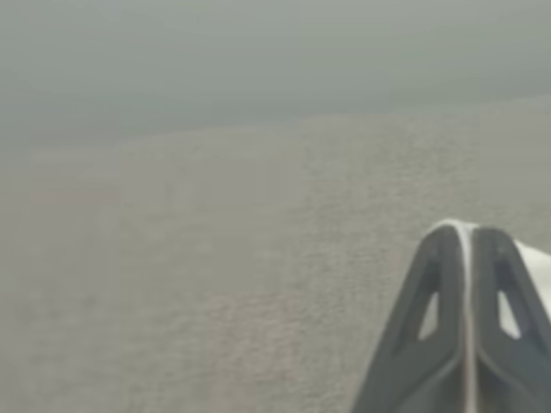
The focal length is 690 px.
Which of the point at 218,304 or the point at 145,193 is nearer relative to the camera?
the point at 218,304

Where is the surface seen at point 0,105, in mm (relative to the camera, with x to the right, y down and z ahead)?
(-218, -84, 642)

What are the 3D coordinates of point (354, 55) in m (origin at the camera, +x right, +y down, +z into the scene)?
(0.064, -0.129, 0.596)

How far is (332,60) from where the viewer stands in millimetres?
601

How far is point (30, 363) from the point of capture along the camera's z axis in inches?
10.06

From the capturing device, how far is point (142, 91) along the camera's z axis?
0.628 metres

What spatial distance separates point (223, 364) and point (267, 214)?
0.076m

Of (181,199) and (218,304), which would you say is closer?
(218,304)

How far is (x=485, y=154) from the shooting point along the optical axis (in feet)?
0.986

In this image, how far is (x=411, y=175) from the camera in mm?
297

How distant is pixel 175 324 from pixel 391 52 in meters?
0.402

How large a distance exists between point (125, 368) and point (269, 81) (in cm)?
40.7

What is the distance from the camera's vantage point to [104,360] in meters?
0.248

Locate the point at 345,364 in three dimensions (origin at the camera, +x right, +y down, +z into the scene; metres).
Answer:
(0.022, 0.049, 0.222)

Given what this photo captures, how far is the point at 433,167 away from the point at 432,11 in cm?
31.2

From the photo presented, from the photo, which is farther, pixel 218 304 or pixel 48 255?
pixel 48 255

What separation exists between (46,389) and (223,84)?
409mm

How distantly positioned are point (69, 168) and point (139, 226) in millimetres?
66

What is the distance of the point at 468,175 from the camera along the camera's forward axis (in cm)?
28.9

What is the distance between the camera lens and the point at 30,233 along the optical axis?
31.5 centimetres

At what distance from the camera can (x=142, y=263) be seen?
28.4 centimetres
